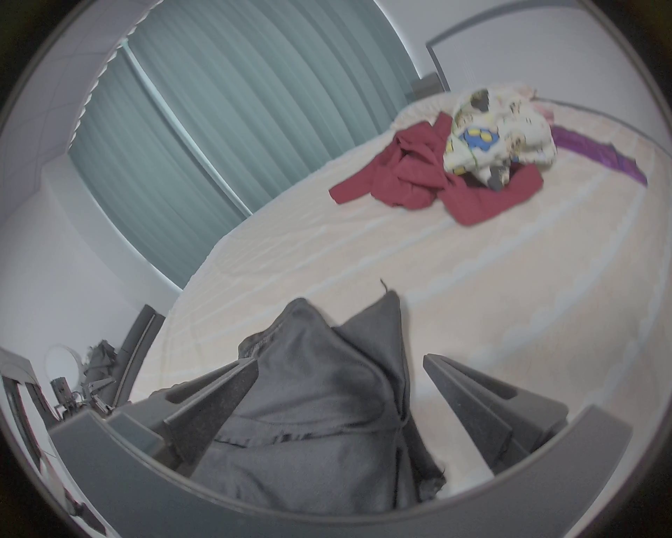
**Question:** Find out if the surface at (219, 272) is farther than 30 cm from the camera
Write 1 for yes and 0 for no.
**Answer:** 1

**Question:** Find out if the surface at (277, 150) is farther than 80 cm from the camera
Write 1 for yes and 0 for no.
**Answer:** 1

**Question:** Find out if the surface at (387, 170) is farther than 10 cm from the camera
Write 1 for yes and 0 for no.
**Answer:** 1

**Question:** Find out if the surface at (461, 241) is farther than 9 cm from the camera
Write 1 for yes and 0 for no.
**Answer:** 1

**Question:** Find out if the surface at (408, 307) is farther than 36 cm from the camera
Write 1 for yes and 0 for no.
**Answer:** 0

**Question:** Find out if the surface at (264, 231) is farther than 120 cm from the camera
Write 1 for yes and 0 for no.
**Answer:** 0

